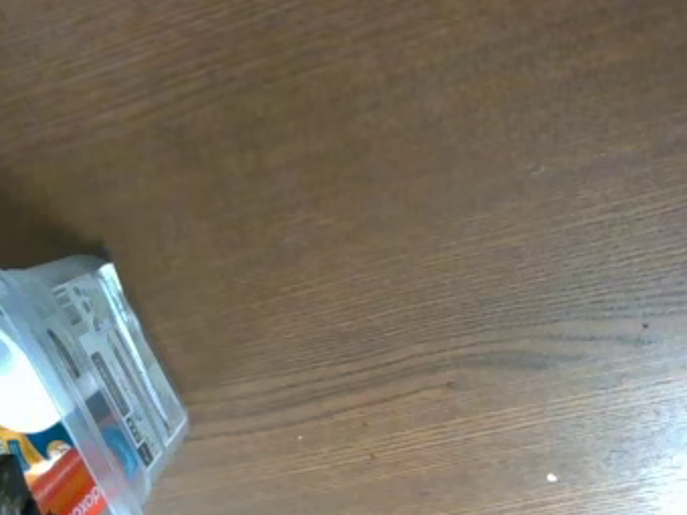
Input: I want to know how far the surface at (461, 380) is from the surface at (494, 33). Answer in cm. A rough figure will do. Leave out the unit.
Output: 17
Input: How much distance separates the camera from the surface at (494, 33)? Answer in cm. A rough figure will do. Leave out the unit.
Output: 30
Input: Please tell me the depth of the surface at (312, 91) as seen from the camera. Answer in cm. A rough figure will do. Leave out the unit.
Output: 31
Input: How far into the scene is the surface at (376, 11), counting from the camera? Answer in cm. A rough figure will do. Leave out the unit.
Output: 30
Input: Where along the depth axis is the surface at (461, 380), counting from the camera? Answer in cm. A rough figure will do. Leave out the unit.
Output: 33
